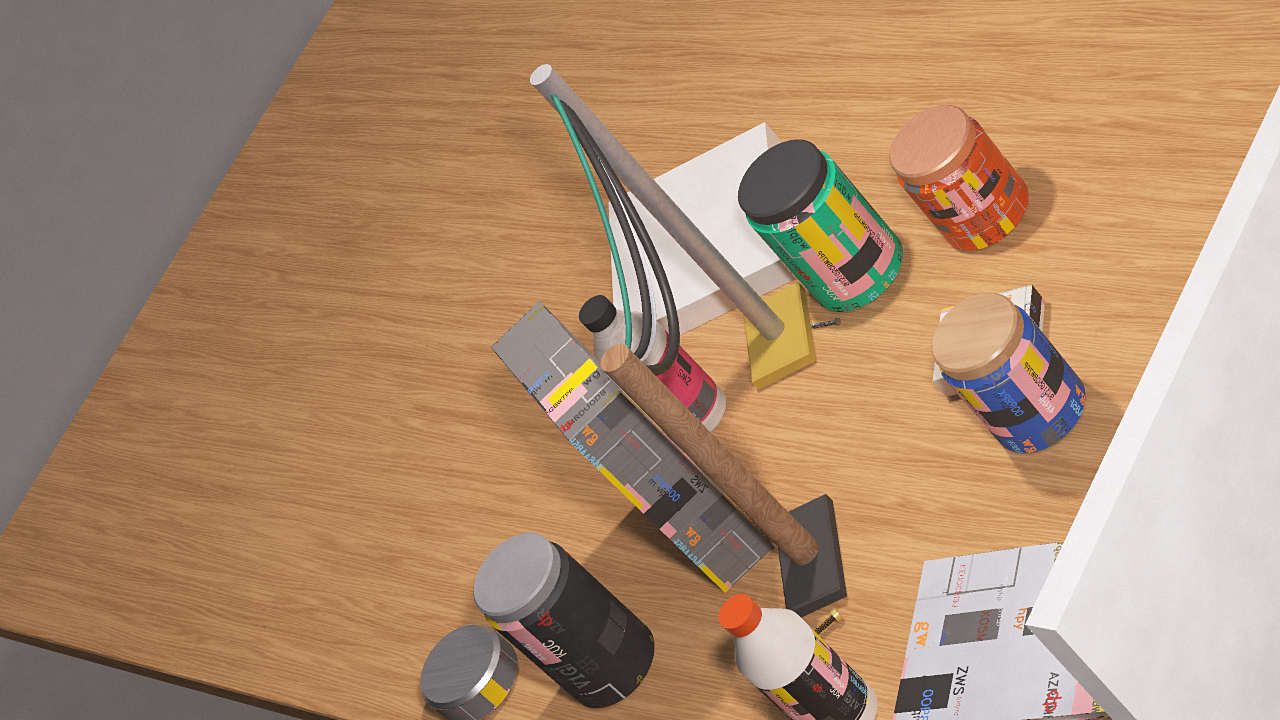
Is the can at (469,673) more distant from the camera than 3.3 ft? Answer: yep
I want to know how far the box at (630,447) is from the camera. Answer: Its depth is about 7.6 ft.
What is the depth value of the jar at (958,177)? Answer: That's 8.0 ft.
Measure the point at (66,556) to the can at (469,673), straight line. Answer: Best guess: 2.2 ft.
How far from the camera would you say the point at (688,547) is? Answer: The camera is 7.8 ft from the point at (688,547).
